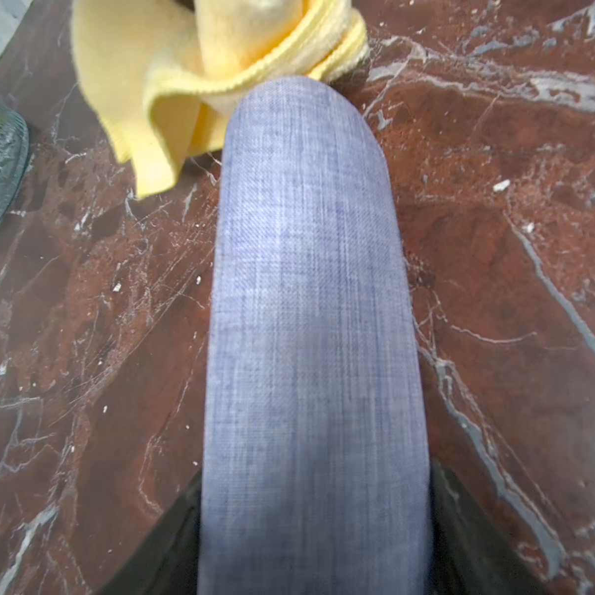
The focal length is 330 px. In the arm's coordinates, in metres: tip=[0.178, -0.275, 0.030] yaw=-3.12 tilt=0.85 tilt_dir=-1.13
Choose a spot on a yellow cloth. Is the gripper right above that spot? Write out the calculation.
Yellow cloth: pixel (247, 38)
Going straight down, the gripper lands at: (327, 485)
Error right in the image ~ -0.021 m
Error up in the image ~ 0.140 m
Image right, in the arm's axes = (cos(yaw), sin(yaw)) = (cos(-3.12), sin(-3.12)) = (-1.000, -0.022)
Image up, in the arm's axes = (-sin(yaw), cos(yaw)) = (0.022, -1.000)
Move = error right * image right + error up * image up = -0.021 * (-1.000, -0.022) + 0.140 * (0.022, -1.000) = (0.024, -0.140) m
New position = tip + move = (0.178, -0.275) + (0.024, -0.140) = (0.202, -0.415) m
Length of the move = sqrt(0.024**2 + (-0.140)**2) = 0.142 m
Lined up (within 0.02 m)? 0.142 >= 0.02, so no
